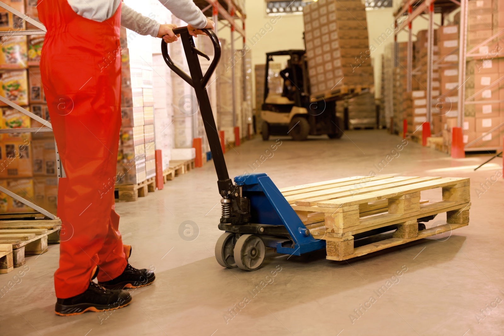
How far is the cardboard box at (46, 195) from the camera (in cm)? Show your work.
Endpoints: (53, 176), (53, 214)
Physical span ≈ 33.8 cm
Span in the image = 214 − 176 = 38 px
Focal length ≈ 490 px
Depth = focal length × physical span / span in the image = 490 × 33.8 / 38 = 435.8 cm
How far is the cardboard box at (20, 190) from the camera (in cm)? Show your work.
Endpoints: (20, 178), (20, 211)
Physical span ≈ 29.0 cm
Span in the image = 211 − 178 = 33 px
Depth = focal length × physical span / span in the image = 490 × 29.0 / 33 = 430.6 cm
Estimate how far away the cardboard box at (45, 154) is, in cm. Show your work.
Endpoints: (43, 139), (45, 175)
Physical span ≈ 31.9 cm
Span in the image = √((45 − 43)² + (175 − 139)²) = 36 px
Depth = focal length × physical span / span in the image = 490 × 31.9 / 36 = 434.2 cm
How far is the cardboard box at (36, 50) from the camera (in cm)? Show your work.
Endpoints: (36, 34), (35, 65)
Physical span ≈ 26.2 cm
Span in the image = √((36 − 35)² + (65 − 34)²) = 31 px
Depth = focal length × physical span / span in the image = 490 × 26.2 / 31 = 414.1 cm
